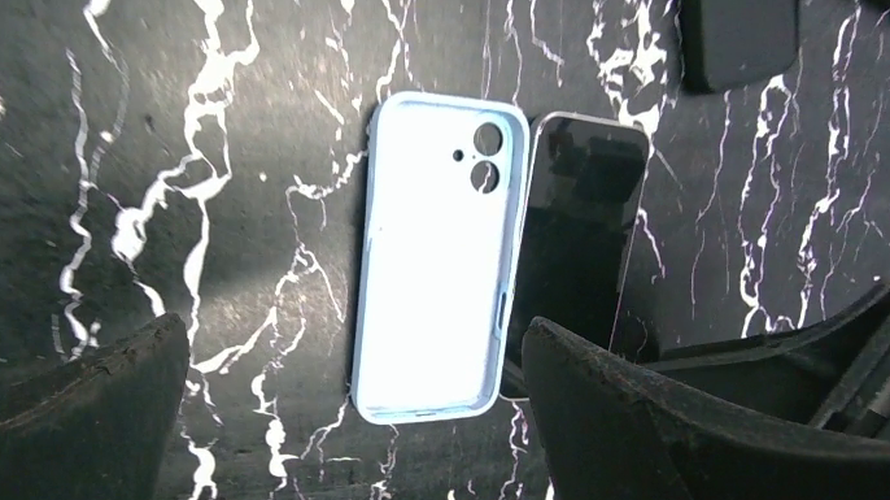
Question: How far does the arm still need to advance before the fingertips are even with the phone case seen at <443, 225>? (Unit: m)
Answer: Roughly 0.099 m.

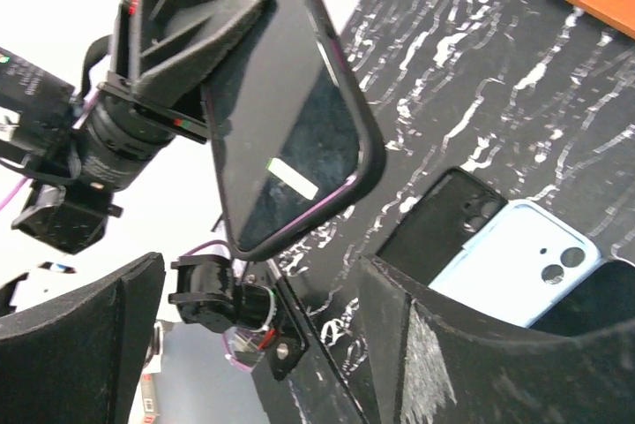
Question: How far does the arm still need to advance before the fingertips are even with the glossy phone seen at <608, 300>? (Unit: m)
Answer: Roughly 0.030 m.

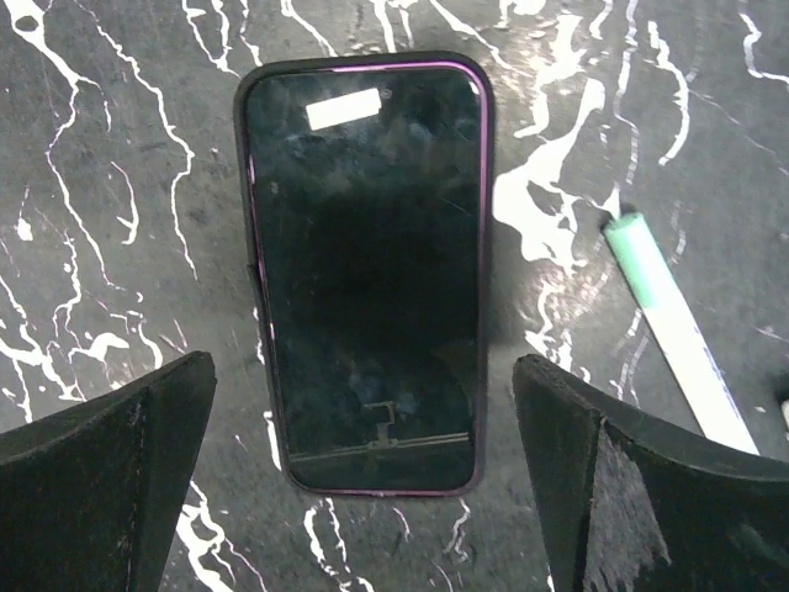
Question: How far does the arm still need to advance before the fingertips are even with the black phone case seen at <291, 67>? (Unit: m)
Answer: Roughly 0.065 m.

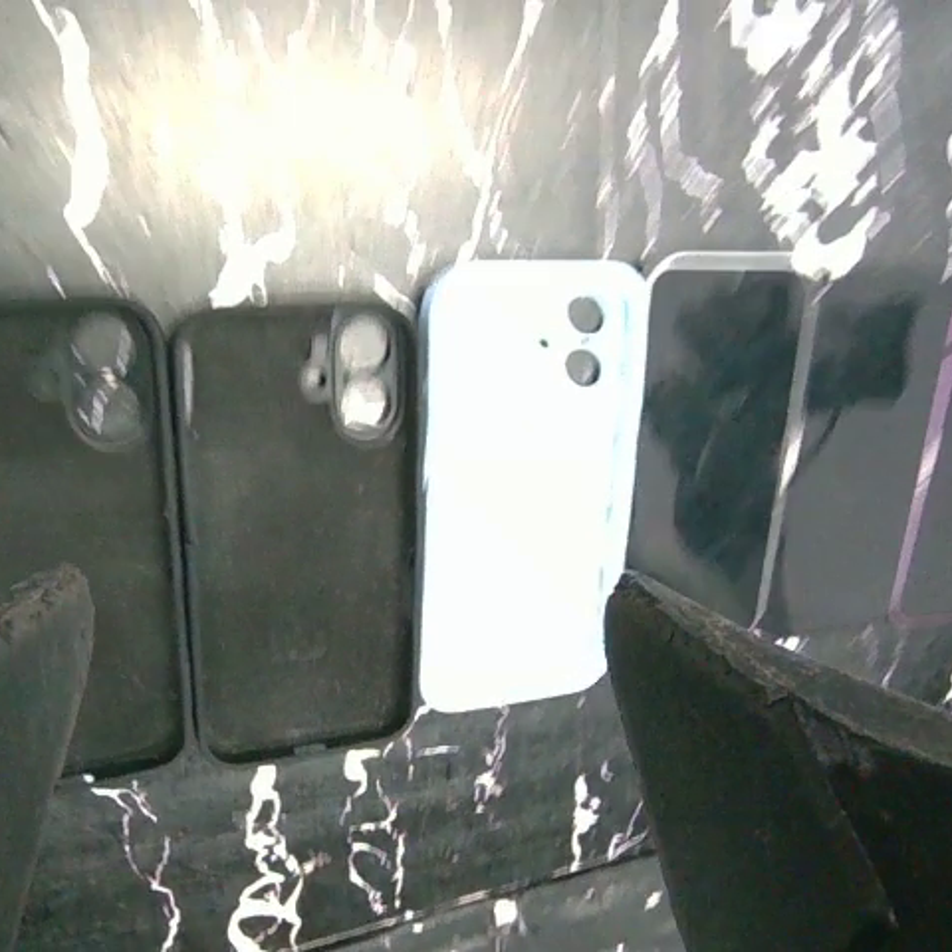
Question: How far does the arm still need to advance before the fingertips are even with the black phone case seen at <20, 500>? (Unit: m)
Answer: Roughly 0.072 m.

